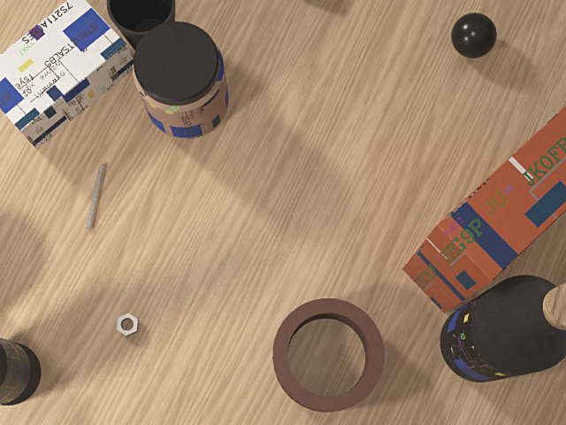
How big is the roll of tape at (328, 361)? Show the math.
True size ≈ 10.2 cm
Edges: (328, 298), (328, 411)
Apparent size = 411 - 298 = 113 px
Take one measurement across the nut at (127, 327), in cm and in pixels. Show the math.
True size ≈ 2.1 cm
Edges: (127, 313), (127, 336)
Apparent size = 336 - 313 = 23 px
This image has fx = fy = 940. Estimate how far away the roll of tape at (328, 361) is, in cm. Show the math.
Distance = focal length · true size / apparent size = 940 · 10.2 / 113 = 84.8 cm
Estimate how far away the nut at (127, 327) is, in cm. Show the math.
Distance = focal length · true size / apparent size = 940 · 2.1 / 23 = 85.8 cm
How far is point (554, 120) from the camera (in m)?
0.740
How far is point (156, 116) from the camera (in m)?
0.907
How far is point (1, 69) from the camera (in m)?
0.910
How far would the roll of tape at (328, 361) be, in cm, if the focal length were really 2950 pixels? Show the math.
Distance = focal length · true size / apparent size = 2950 · 10.2 / 113 = 266.3 cm
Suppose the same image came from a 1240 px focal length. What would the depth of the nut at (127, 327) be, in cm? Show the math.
Distance = focal length · true size / apparent size = 1240 · 2.1 / 23 = 113.2 cm
